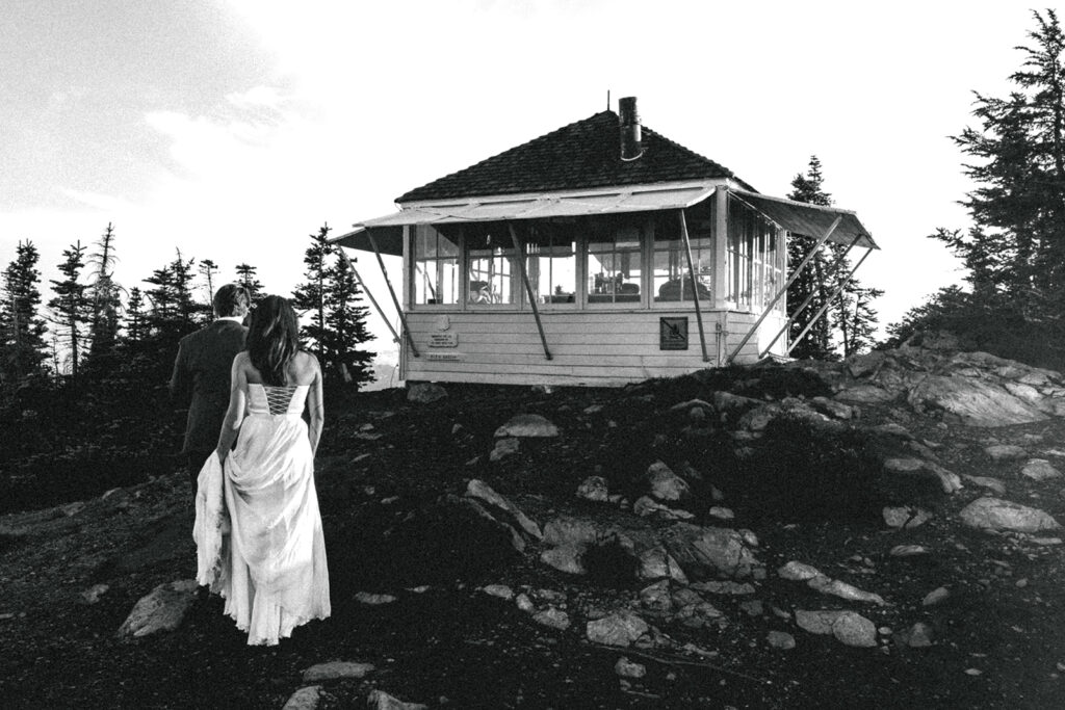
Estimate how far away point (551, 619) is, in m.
5.309
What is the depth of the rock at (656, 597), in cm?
564.8
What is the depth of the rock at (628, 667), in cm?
458.6
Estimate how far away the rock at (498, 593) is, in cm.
565.6
